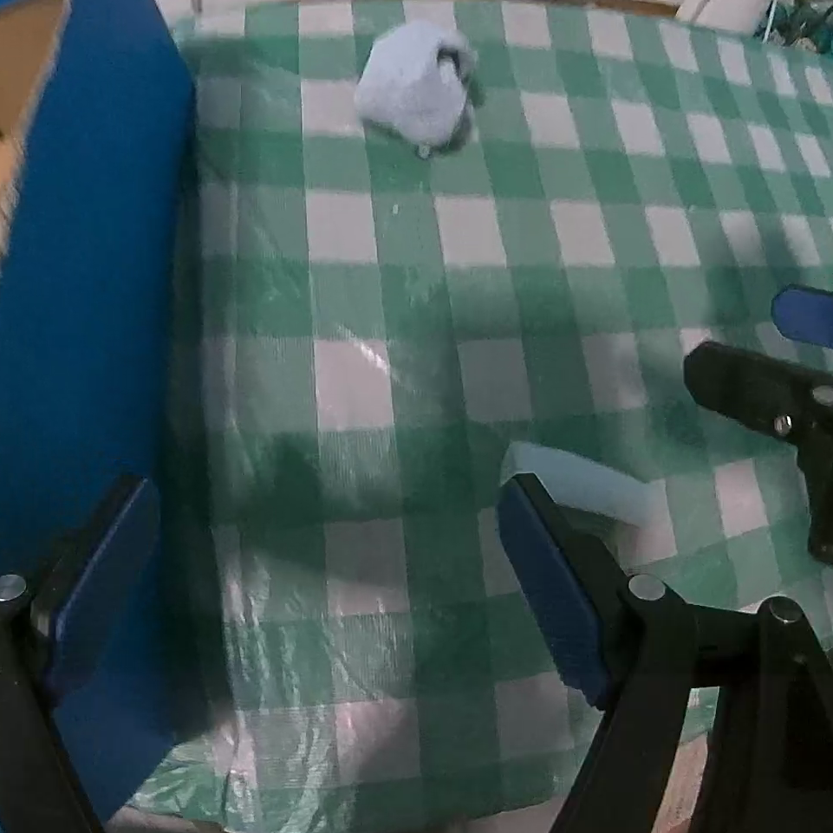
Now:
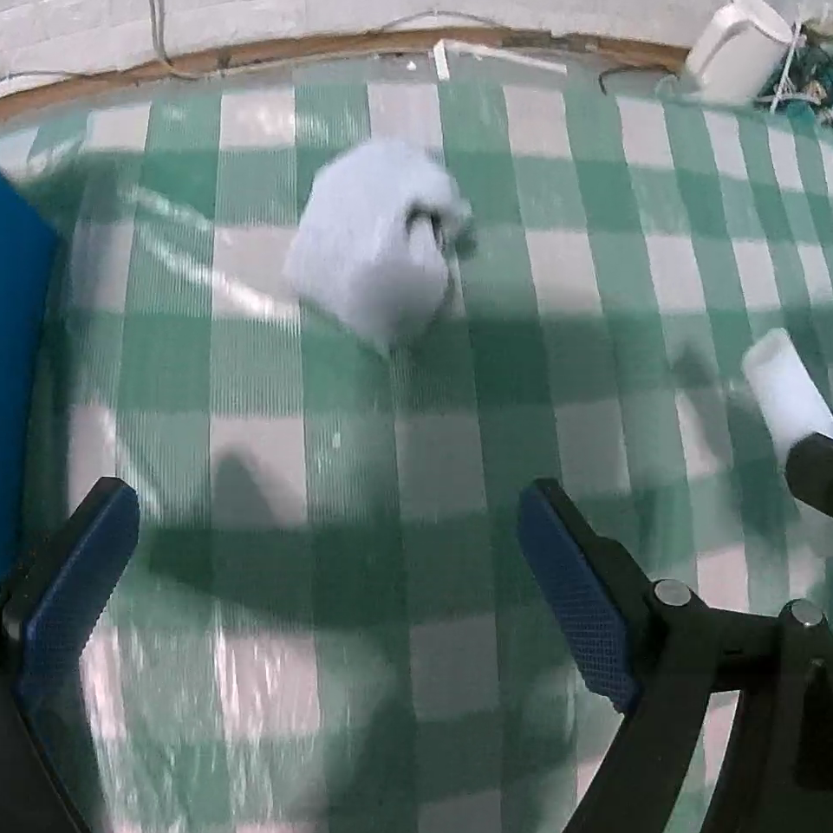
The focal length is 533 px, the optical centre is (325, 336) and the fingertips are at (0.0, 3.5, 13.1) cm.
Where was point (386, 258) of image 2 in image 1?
[425, 80]
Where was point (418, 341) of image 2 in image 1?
[448, 144]
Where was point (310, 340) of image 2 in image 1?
[373, 148]
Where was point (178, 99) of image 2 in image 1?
[266, 6]
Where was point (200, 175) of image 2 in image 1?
[287, 50]
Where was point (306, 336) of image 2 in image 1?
[370, 146]
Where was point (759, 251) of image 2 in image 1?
[711, 122]
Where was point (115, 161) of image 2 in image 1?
[223, 43]
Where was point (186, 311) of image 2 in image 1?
[284, 129]
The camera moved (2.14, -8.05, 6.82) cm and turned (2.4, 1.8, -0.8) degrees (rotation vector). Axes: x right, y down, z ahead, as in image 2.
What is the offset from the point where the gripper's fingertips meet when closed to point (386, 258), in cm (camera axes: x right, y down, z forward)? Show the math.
In image 1: (425, 80)
Lens distortion: too large to triangulate
Depth ≈ 14.8 cm
Right of the camera = (x - centre x) * depth / focal length = (386 - 325) * 14.8 / 533 = 1.7 cm
Down from the camera = (y - centre y) * depth / focal length = (258 - 336) * 14.8 / 533 = -2.2 cm
From the fingertips = (right, down, depth) - fingertips = (1.7, -2.2, 14.8) - (0.0, 3.5, 13.1) = (1.7, -5.7, 1.7) cm
If I closed now, would that point be between the fingertips? no
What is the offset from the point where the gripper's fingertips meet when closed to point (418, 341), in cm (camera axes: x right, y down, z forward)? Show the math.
In image 1: (448, 144)
Lens distortion: too large to triangulate
Depth ≈ 18.4 cm
Right of the camera = (x - centre x) * depth / focal length = (418 - 325) * 18.4 / 533 = 3.2 cm
Down from the camera = (y - centre y) * depth / focal length = (341 - 336) * 18.4 / 533 = 0.2 cm
From the fingertips = (right, down, depth) - fingertips = (3.2, 0.2, 18.4) - (0.0, 3.5, 13.1) = (3.2, -3.3, 5.3) cm
If I closed now, would that point be between the fingertips? no
